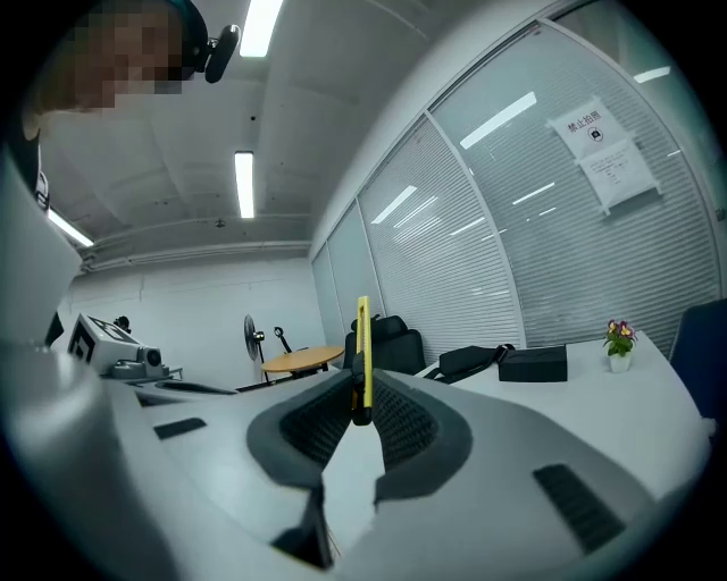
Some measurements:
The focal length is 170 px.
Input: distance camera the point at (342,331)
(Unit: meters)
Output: 2.50 m.
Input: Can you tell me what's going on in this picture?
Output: A gripper holds a thin yellow and black object above a white desk in an office with glass partitions, while a person with a blurred face leans in at the upper left.
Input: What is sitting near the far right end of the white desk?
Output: It's a small potted plant with purple and yellow flowers in a white pot.
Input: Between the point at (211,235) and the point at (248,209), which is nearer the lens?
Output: The point at (248,209).
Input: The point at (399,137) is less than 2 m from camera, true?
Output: Yes.
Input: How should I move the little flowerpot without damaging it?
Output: Hold the pot, not the flowers.
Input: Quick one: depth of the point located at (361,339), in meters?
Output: 0.13 m.
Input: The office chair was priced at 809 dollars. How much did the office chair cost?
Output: 809 dollars.
